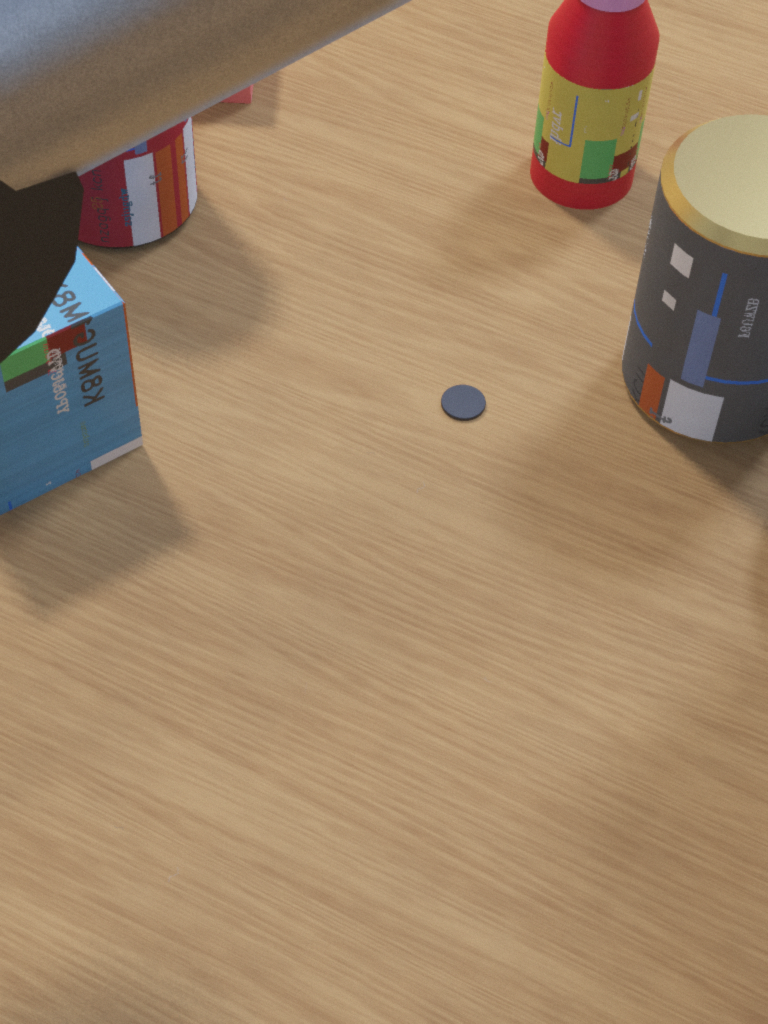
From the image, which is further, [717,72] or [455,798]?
[717,72]

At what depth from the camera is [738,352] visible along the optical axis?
0.642 m

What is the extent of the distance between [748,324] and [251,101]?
28.9cm

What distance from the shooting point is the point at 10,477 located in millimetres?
644

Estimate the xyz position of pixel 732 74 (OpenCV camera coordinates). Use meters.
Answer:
(0.166, -0.208, 0.828)

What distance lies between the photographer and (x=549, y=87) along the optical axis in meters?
0.731

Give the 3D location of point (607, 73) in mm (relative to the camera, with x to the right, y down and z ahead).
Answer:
(91, -179, 709)

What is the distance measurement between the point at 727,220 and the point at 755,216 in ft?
0.034

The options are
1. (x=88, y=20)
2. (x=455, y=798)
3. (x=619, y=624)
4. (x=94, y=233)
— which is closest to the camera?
(x=88, y=20)

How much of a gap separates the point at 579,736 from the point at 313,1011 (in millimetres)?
135

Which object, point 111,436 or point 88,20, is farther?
point 111,436

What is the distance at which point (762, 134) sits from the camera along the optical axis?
2.083ft

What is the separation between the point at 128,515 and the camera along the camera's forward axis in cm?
65.9

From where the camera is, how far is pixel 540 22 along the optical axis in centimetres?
84.8

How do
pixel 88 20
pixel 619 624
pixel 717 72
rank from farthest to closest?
pixel 717 72 > pixel 619 624 > pixel 88 20

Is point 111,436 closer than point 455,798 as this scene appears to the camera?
No

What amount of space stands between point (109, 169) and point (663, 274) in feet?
0.753

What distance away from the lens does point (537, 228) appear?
2.493ft

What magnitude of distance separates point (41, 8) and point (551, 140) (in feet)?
1.403

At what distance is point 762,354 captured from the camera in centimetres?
64.3

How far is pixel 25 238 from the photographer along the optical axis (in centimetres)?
39.2

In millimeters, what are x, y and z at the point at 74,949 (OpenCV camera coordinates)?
(-98, 139, 554)

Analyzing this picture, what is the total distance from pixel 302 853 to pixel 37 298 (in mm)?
241
